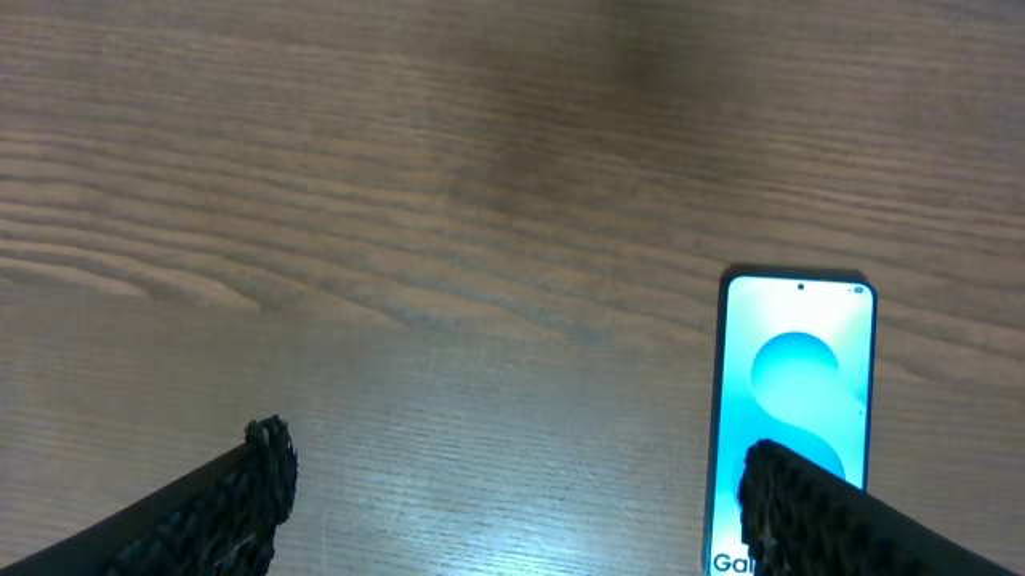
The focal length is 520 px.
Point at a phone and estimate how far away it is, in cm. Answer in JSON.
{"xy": [795, 333], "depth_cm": 25.7}
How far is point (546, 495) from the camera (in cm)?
26.7
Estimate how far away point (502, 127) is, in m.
0.271
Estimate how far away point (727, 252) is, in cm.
26.7
